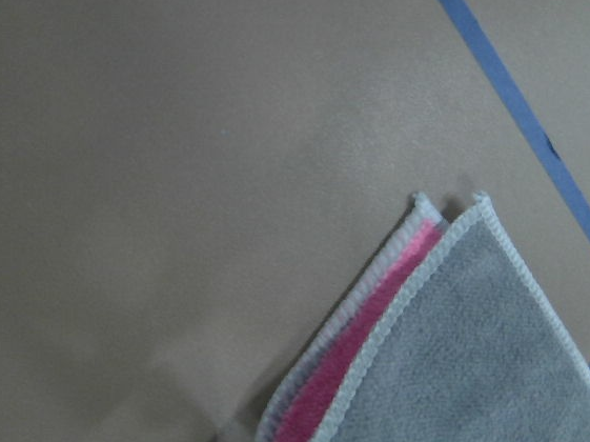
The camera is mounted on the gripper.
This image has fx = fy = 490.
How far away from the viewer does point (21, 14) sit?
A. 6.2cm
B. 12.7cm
B
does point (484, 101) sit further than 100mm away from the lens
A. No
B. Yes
B
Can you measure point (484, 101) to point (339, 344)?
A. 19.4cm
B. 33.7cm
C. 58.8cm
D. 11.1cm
D
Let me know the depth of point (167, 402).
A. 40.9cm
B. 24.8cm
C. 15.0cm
C
